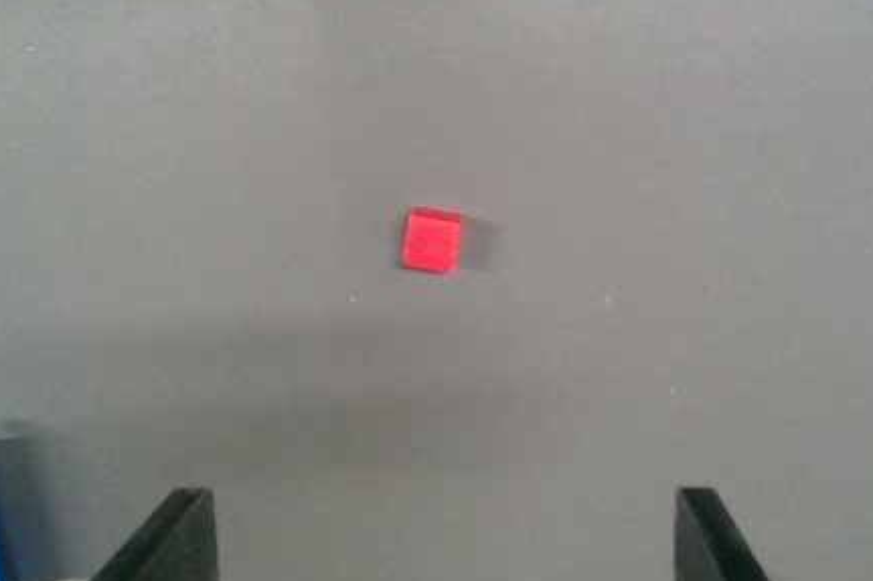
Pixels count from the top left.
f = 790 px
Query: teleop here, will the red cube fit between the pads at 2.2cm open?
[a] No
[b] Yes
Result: a
